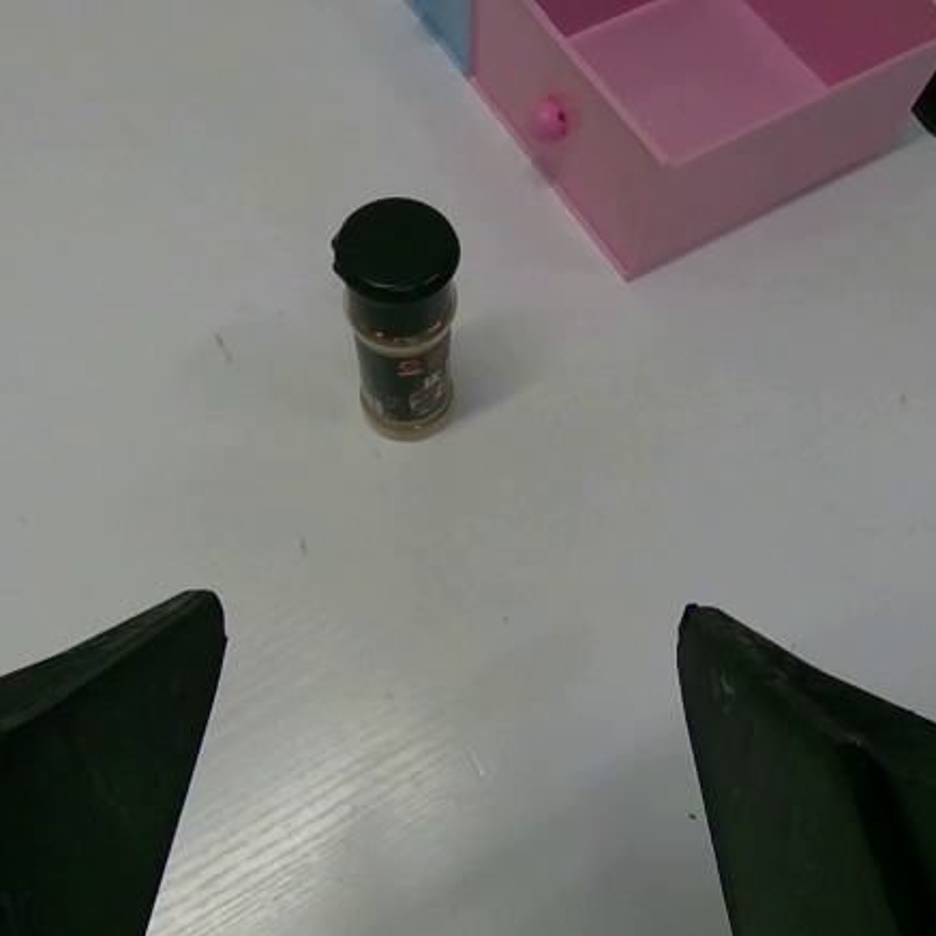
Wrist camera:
How much is the width of the short black-capped jar?
(a) 0.035 m
(b) 0.058 m
(c) 0.021 m
(d) 0.013 m
Answer: a
What is the distance between the camera and the short black-capped jar?
(a) 0.269 m
(b) 0.631 m
(c) 0.966 m
(d) 0.412 m
Answer: a
the depth at the pink tray?
(a) 0.630 m
(b) 0.925 m
(c) 0.429 m
Answer: c
